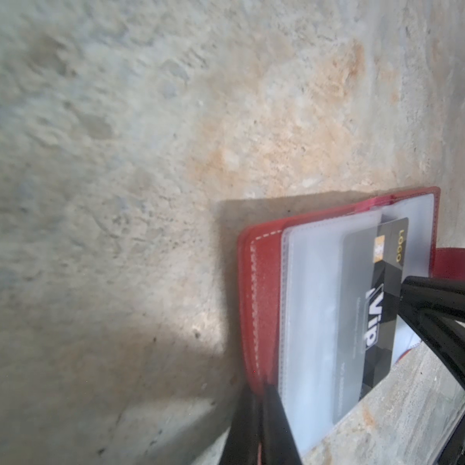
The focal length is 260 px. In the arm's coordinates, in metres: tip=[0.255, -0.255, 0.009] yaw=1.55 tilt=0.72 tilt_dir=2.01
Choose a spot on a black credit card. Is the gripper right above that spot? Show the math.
Black credit card: pixel (380, 306)
Going straight down, the gripper lands at: (252, 394)
Offset right in the image ≈ 0.079 m
Offset up in the image ≈ 0.015 m
Image right, in the arm's axes = (cos(yaw), sin(yaw)) = (cos(1.55), sin(1.55)) = (0.021, 1.000)
Image up, in the arm's axes = (-sin(yaw), cos(yaw)) = (-1.000, 0.021)
Move = offset right × image right + offset up × image up = 0.079 × (0.021, 1.000) + 0.015 × (-1.000, 0.021) = (-0.013, 0.079) m
Goal = tip + move = (0.255, -0.255) + (-0.013, 0.079) = (0.242, -0.176) m
Distance to move = √((-0.013)² + 0.079²) = 0.080 m
Lined up (within 0.02 m)? 0.080 ≥ 0.02, so no
